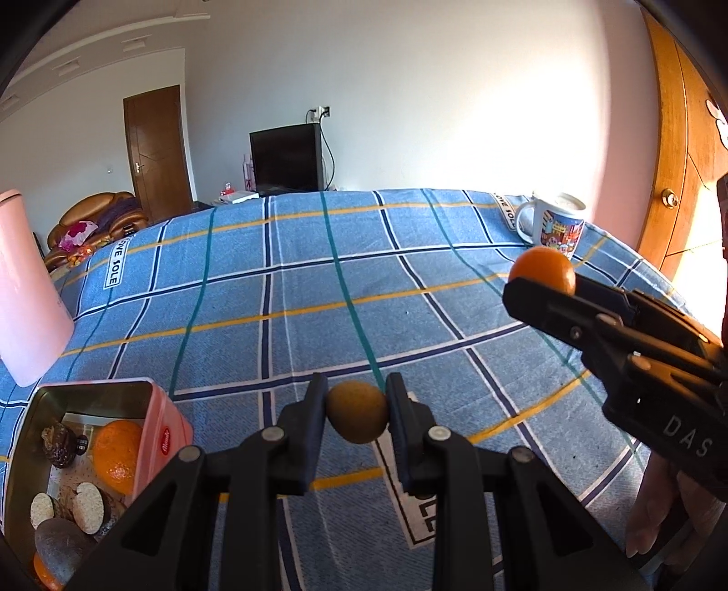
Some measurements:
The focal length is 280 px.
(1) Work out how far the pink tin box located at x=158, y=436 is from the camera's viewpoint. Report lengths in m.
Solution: 0.106 m
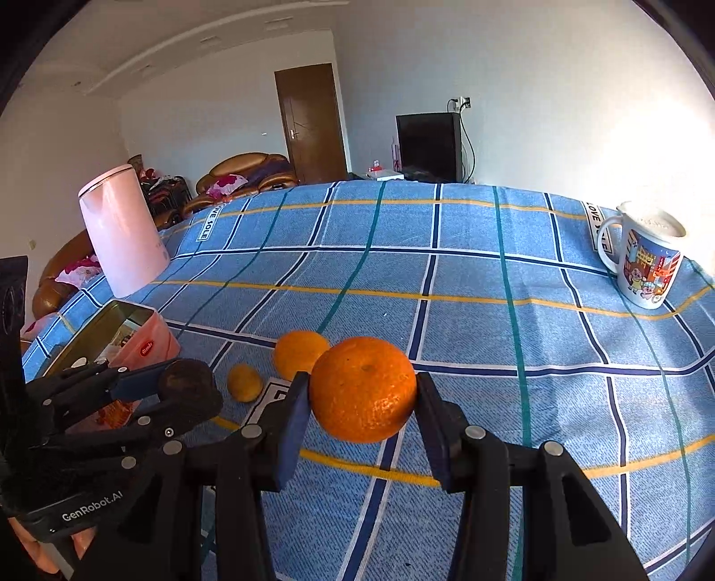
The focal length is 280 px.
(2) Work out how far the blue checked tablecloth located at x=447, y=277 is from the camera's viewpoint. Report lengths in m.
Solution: 0.262 m
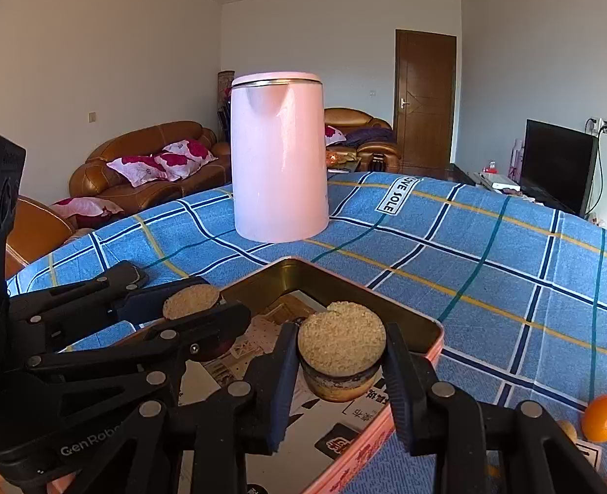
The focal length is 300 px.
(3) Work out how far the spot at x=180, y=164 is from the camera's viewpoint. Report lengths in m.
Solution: 2.415 m
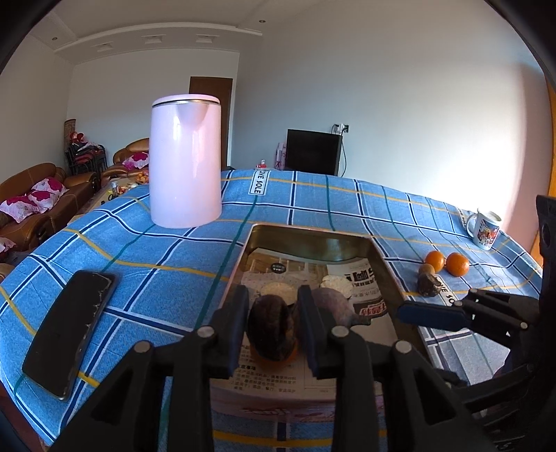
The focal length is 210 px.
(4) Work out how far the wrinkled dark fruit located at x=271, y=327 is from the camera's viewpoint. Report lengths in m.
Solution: 0.102 m
